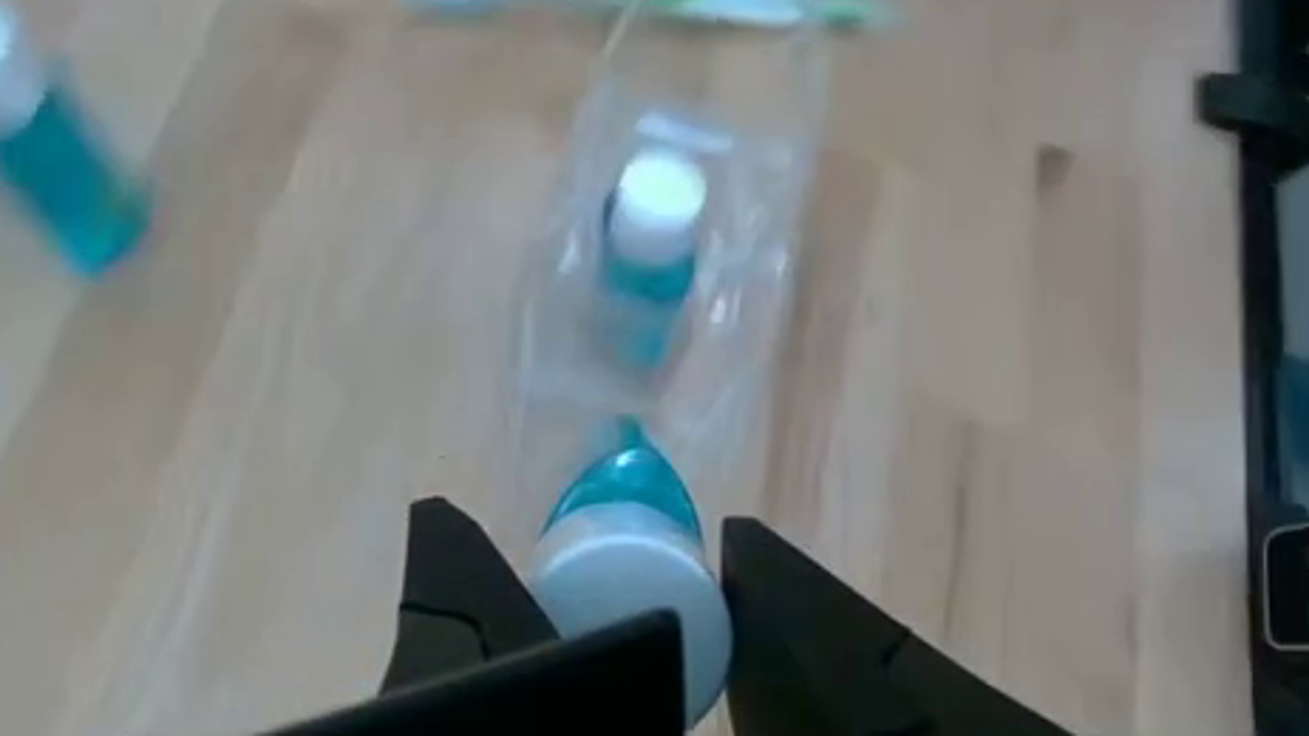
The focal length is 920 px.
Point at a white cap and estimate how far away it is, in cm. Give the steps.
Position in the image: (621, 567)
Opposite edges: (551, 532), (730, 657)
Span in pixels = √((730 − 551)² + (657 − 532)²) = 218 px
Physical span ≈ 2.3 cm
Depth = focal length × physical span / span in pixels = 920 × 2.3 / 218 = 9.7 cm
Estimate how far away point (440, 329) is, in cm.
31.6
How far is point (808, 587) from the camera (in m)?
0.088
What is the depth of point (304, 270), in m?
0.315
